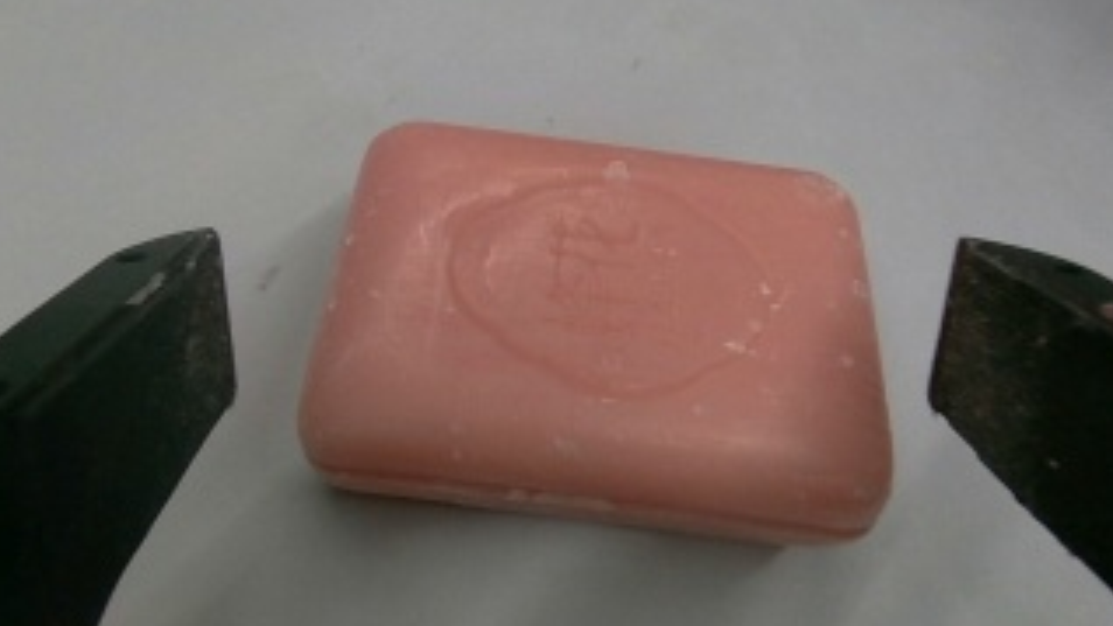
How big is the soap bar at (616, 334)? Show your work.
Physical size ≈ 7.4 cm
Endpoints: (329, 299), (881, 368)
Apparent size = √((881 - 329)² + (368 - 299)²) = 556 px
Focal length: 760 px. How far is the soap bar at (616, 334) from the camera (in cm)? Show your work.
Depth = focal length × physical size / apparent size = 760 × 7.4 / 556 = 10.1 cm
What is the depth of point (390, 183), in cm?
11.0
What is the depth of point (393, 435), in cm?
9.5
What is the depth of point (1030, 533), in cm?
11.8
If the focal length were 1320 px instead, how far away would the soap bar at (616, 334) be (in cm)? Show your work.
Depth = focal length × physical size / apparent size = 1320 × 7.4 / 556 = 17.6 cm
